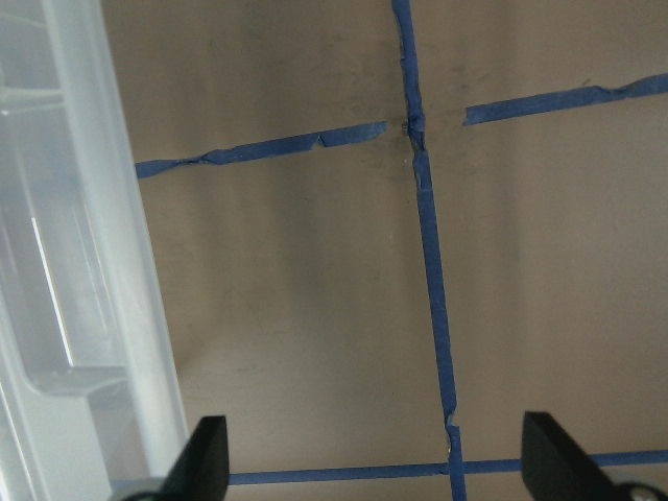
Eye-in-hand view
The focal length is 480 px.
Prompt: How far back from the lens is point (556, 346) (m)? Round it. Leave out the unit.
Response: 0.31

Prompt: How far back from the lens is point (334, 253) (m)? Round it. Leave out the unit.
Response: 0.31

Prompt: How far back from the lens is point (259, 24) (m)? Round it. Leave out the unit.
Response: 0.28

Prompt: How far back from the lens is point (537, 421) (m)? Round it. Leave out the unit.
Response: 0.14

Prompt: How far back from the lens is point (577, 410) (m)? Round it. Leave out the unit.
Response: 0.32

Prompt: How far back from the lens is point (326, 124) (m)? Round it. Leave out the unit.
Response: 0.29

